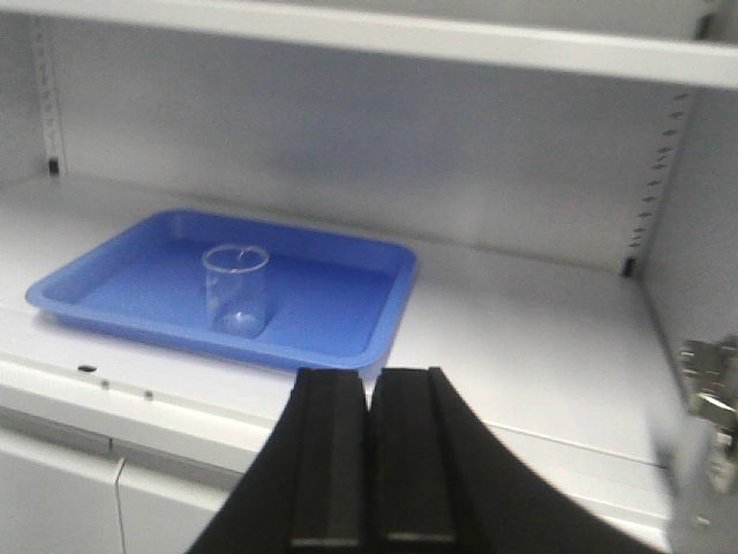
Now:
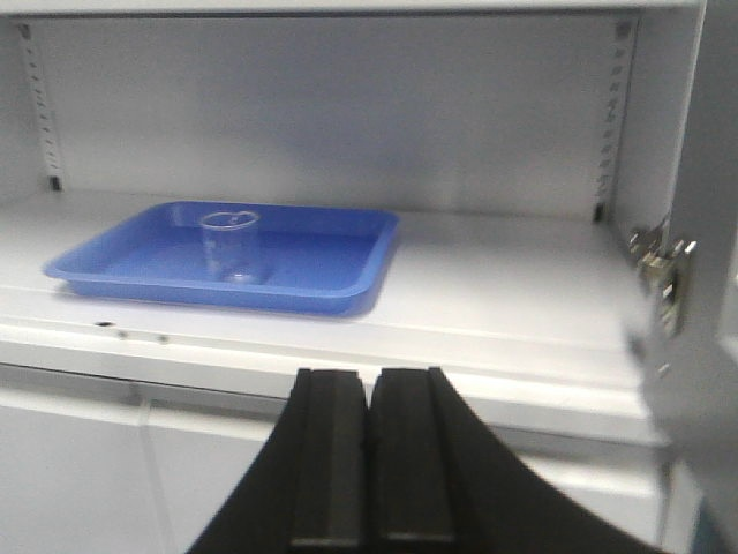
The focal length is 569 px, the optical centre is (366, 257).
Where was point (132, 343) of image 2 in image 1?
[114, 395]
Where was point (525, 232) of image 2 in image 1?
[550, 285]
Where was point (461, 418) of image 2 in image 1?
on the gripper
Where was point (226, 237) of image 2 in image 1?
[228, 274]
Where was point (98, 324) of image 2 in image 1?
[80, 368]
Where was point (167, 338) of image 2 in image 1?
[153, 395]
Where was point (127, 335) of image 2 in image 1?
[110, 385]
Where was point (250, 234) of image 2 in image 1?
[255, 273]
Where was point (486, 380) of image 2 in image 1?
hidden
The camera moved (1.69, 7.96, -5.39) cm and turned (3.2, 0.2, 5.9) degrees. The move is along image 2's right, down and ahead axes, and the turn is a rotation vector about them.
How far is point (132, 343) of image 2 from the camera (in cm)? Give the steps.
In image 1: (114, 395)
Lens distortion: small
With the camera's turn undone = (114, 395) rotated by (-3.2, -0.2, -5.9) degrees = (125, 455)
Disparity in y = 455 - 343 = 112 px
Pixels from centre = 455 - 257 = 198 px
Depth = (focal length · move down - pixels from centre · move ahead) / disparity = (569 · 7.96 - 198 · (-5.39)) / 112 = (4529.24 - (-1067.22)) / 112 = 5596.46 / 112 = 50.0 cm
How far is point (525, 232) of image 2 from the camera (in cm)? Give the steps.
In image 1: (550, 285)
Lens distortion: small
With the camera's turn undone = (550, 285) rotated by (-3.2, -0.2, -5.9) degrees = (552, 298)
Disparity in y = 298 - 232 = 66 px
Pixels from centre = 298 - 257 = 41 px
Depth = (focal length · move down - pixels from centre · move ahead) / disparity = (569 · 7.96 - 41 · (-5.39)) / 66 = (4529.24 - (-220.99)) / 66 = 4750.23 / 66 = 72.0 cm
